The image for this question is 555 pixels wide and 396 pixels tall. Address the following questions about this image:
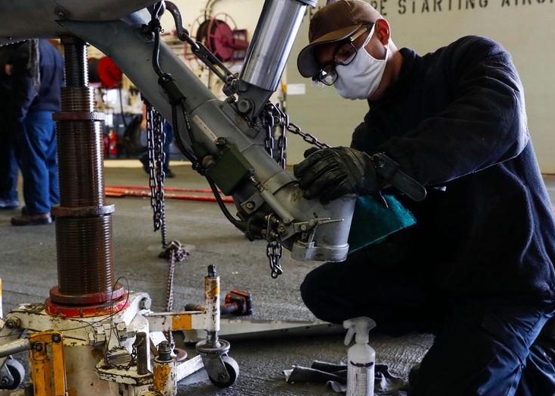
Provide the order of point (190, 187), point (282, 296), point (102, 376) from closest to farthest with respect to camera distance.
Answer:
point (102, 376), point (282, 296), point (190, 187)

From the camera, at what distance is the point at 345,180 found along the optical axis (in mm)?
1339

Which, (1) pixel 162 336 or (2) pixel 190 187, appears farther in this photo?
(2) pixel 190 187

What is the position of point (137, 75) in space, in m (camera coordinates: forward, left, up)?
(1.52, 0.37, 0.32)

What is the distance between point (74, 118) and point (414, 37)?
8.09m

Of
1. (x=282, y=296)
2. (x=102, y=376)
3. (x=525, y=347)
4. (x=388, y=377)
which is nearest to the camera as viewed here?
(x=102, y=376)

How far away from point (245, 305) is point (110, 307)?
1049 millimetres

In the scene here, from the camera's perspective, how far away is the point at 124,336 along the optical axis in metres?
1.51

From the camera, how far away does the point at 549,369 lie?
171 cm

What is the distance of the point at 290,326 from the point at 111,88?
32.2 ft

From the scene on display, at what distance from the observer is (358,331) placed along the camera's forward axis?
183 centimetres

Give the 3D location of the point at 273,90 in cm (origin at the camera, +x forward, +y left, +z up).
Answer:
(146, 1, 27)

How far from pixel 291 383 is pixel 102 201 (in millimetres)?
892

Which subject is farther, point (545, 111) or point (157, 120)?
point (545, 111)

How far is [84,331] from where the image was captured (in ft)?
4.88

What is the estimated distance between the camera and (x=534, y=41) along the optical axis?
27.2 ft

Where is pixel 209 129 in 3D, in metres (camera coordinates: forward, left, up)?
(1.46, 0.17, 0.17)

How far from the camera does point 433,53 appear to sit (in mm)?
1839

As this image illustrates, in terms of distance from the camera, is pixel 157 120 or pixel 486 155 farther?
pixel 157 120

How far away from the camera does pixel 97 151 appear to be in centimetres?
162

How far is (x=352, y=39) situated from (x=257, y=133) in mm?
462

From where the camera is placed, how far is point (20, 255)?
12.4 feet

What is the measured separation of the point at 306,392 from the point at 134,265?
1914mm
